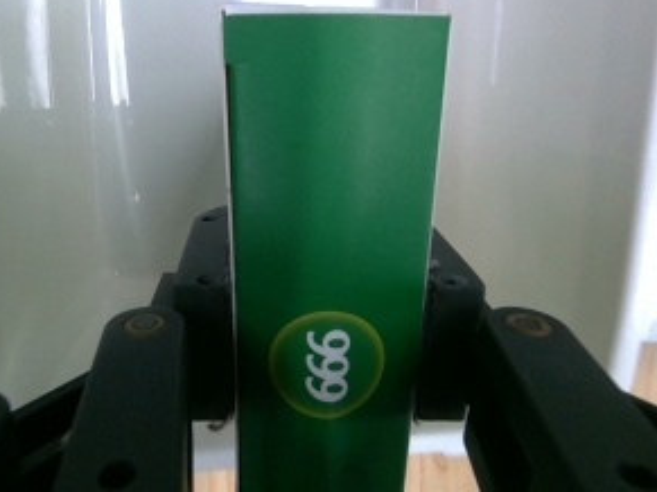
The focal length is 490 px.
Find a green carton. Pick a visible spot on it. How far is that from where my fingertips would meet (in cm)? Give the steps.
Where the fingertips would meet: at (306, 249), depth ≈ 11.2 cm
Green carton: at (333, 73), depth ≈ 6.1 cm
Forward = object depth − fingertip depth = 6.1 − 11.2 = -5.1 cm
Right of the fingertips ≈ -0.1 cm
Down from the fingertips ≈ -2.5 cm
Straight-line distance = √(forward² + right² + down²) = √((-5.1)² + (-0.1)² + (-2.5)²) = 5.7 cm
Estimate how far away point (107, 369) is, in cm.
6.3
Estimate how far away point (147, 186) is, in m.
0.23
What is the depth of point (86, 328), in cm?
23.6
